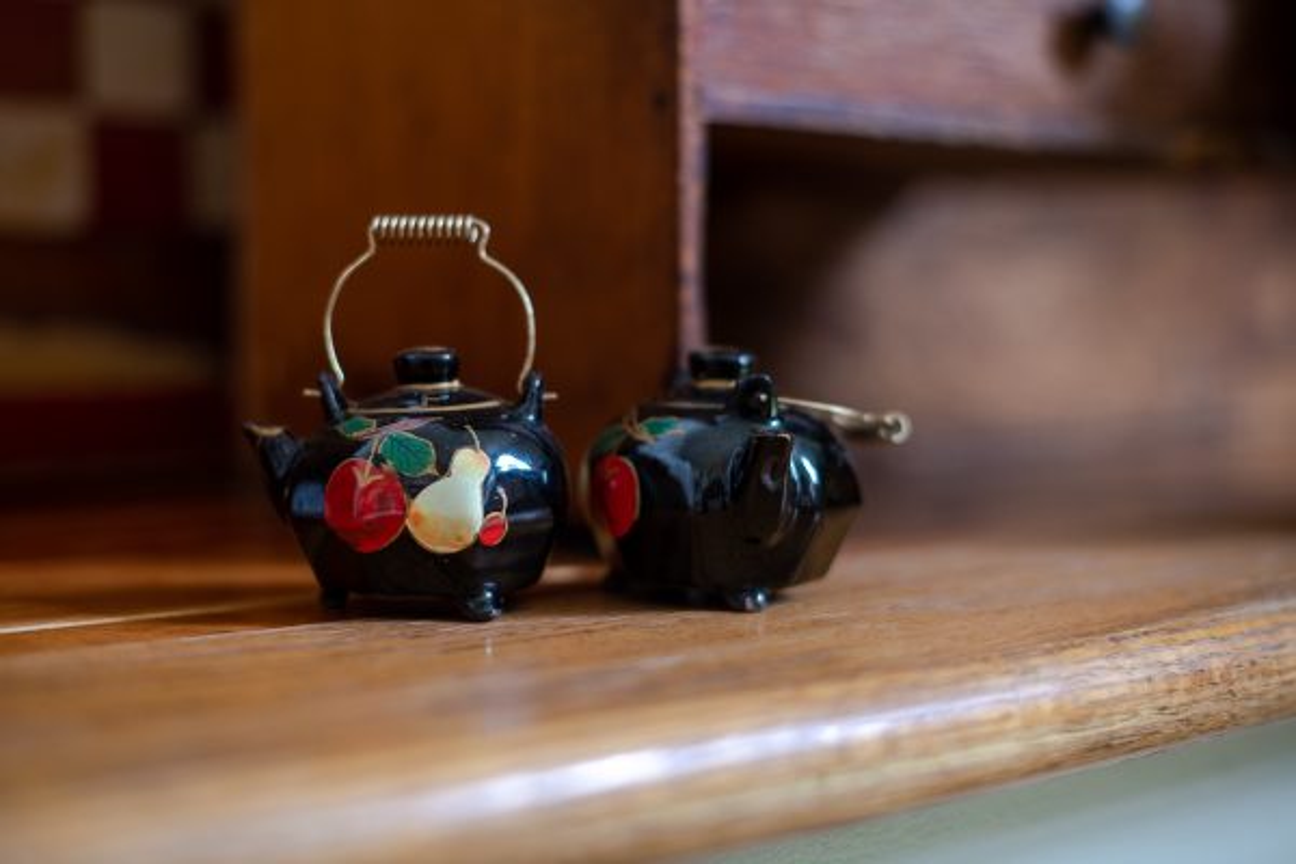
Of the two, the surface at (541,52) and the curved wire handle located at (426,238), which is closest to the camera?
the curved wire handle located at (426,238)
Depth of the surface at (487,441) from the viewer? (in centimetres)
42.6cm
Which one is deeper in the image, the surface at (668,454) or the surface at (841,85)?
the surface at (841,85)
